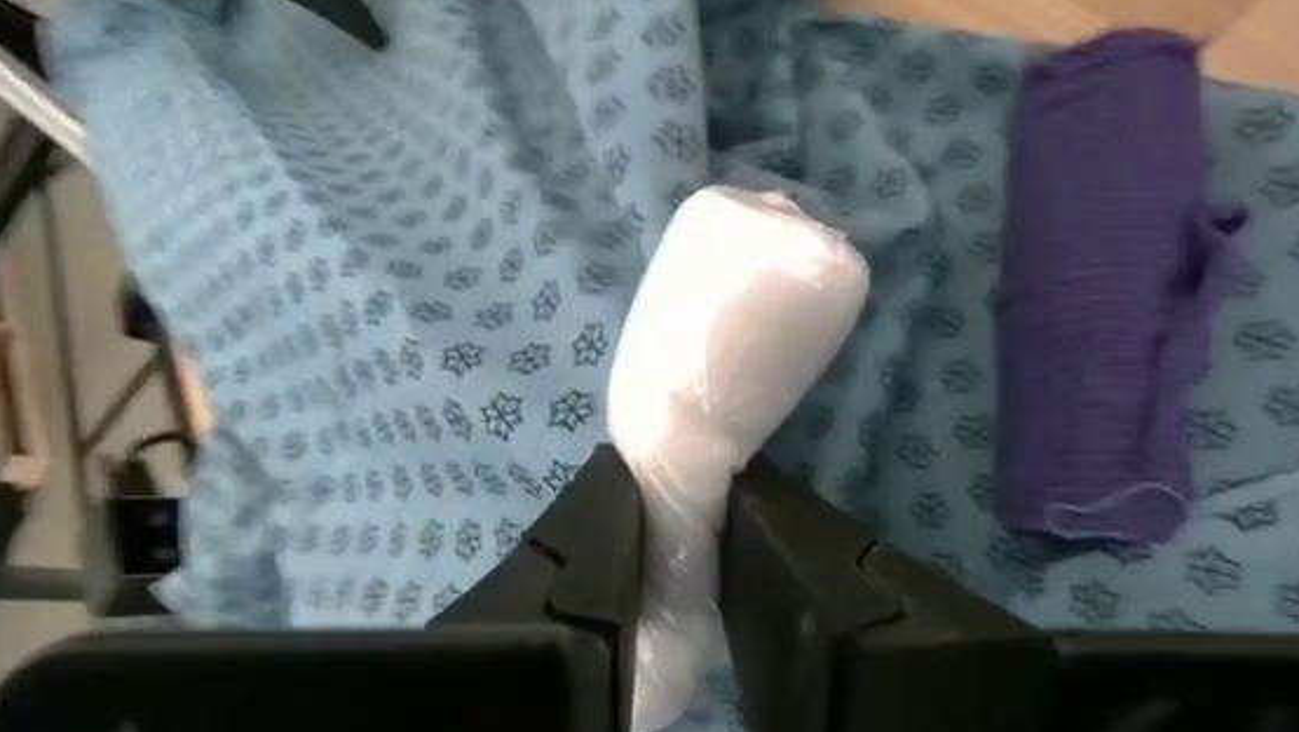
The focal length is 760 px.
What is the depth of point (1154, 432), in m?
0.16
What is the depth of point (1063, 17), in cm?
19.5
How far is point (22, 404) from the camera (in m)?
2.50
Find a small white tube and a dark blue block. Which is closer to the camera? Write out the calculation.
Small white tube: at (723, 364), depth ~ 8.7 cm
Dark blue block: at (1110, 280), depth ~ 16.9 cm
Compare the depths: 8.7 < 16.9
Closer: small white tube
